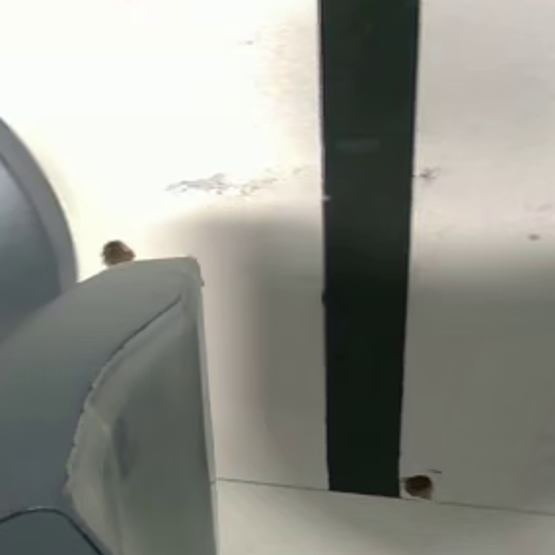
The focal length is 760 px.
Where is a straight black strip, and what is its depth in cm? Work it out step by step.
Location: (369, 199)
Opposite edges: (324, 192), (411, 192)
Size in the image = 411 - 324 = 87 px
Real size ~ 1.9 cm
Depth = focal length * real size / size in the image = 760 * 1.9 / 87 = 16.6 cm
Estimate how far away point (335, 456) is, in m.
0.21
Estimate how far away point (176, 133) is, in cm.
17.5
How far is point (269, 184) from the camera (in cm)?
17.5
